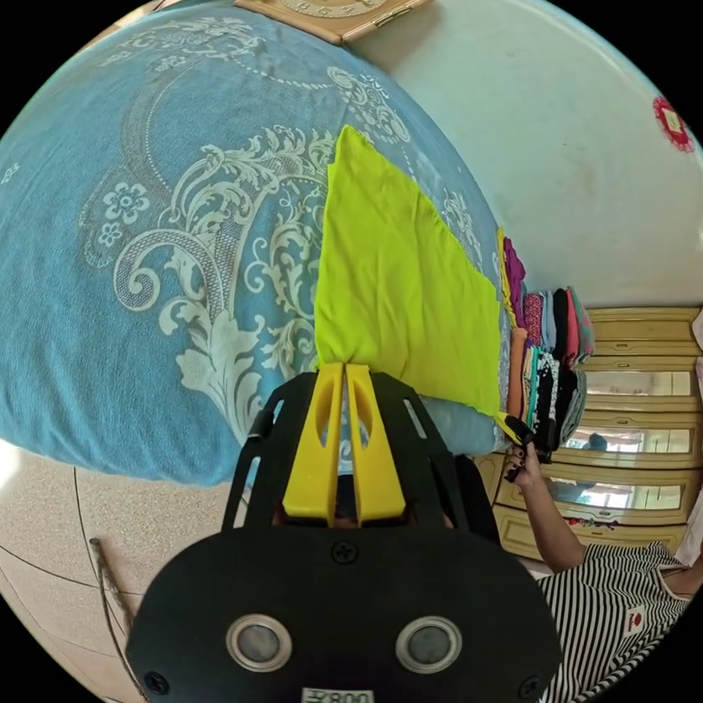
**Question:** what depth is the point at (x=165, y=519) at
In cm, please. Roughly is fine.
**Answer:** About 76 cm.

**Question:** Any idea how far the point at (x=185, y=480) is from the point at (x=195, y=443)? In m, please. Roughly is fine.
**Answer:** 0.07 m

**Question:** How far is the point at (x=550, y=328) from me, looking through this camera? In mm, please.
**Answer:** Close to 1773 mm.

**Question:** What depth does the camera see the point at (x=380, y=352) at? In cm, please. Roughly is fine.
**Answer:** Around 40 cm.

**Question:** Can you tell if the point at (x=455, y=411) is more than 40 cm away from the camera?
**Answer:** Yes.

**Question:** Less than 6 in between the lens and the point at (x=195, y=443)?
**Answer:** No.

